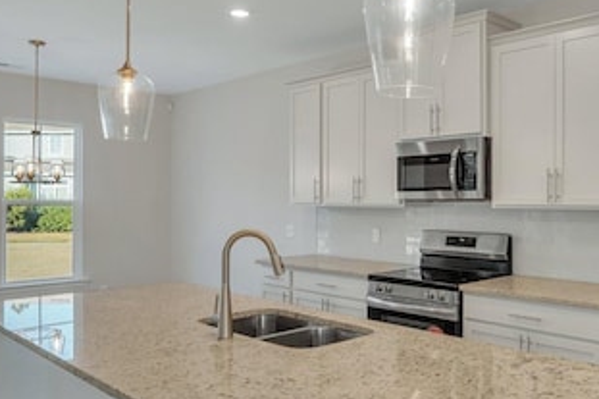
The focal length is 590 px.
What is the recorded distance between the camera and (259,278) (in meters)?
5.86

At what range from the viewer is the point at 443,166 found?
366cm

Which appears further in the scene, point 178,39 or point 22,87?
point 22,87

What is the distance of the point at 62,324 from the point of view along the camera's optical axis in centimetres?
245

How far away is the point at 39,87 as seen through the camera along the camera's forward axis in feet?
21.9

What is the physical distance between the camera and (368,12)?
1.69 m

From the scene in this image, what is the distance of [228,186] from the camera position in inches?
253

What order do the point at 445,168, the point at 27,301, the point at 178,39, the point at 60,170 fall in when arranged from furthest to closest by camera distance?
the point at 60,170 > the point at 178,39 > the point at 445,168 > the point at 27,301

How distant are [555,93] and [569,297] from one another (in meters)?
1.15

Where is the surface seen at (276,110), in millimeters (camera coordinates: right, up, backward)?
(-184, 848, -5738)

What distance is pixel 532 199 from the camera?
3231mm

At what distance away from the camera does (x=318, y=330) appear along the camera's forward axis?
239 cm

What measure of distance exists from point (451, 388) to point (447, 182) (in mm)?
2269

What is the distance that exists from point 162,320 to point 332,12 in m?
2.42

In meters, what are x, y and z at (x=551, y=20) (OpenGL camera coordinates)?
(1.58, 1.13, -3.46)

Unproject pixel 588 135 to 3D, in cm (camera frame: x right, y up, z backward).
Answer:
(157, 35, -296)

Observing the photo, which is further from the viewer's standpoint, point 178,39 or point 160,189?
point 160,189

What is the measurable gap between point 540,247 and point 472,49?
4.31 ft

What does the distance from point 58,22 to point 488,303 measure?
3.56m

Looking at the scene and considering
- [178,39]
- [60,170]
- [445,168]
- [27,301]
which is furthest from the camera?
[60,170]

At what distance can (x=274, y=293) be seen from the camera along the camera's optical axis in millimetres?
4925

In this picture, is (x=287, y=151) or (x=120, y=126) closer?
(x=120, y=126)

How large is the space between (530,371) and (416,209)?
2787mm
